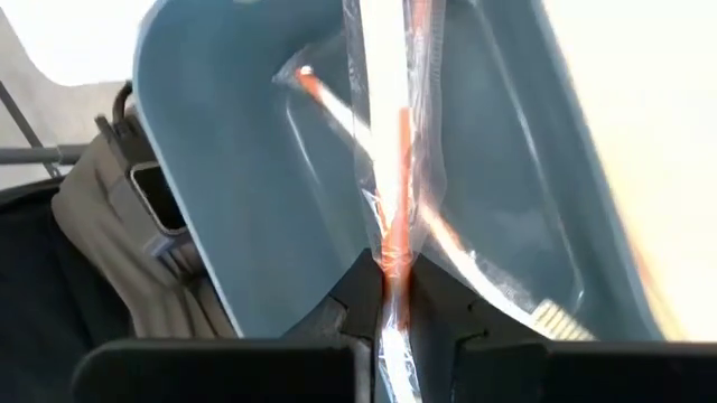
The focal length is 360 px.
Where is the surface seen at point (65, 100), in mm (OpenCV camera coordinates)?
(-1178, -415, 1451)

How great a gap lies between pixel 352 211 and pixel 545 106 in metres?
0.104

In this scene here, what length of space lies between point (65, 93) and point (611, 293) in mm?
1879

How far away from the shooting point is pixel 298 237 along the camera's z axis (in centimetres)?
18.6

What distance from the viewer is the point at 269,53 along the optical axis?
6.76 inches

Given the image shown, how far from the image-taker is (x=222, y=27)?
0.143 metres

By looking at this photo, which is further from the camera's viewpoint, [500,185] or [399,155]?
[500,185]

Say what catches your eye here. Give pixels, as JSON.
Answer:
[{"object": "clear-wrapped orange toothbrush", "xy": [394, 133]}]

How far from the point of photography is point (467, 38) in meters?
0.158

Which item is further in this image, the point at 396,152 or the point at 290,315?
the point at 290,315

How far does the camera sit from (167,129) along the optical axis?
14.0 centimetres

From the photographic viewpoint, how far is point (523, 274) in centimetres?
16.9

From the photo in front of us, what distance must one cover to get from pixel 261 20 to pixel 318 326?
13.7 cm

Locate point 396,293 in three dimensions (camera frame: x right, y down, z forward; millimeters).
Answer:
(9, 23, 91)

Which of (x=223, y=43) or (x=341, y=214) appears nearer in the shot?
(x=223, y=43)

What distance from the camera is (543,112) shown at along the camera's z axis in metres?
0.157

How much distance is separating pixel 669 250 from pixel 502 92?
9.8 centimetres

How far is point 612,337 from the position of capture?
148mm
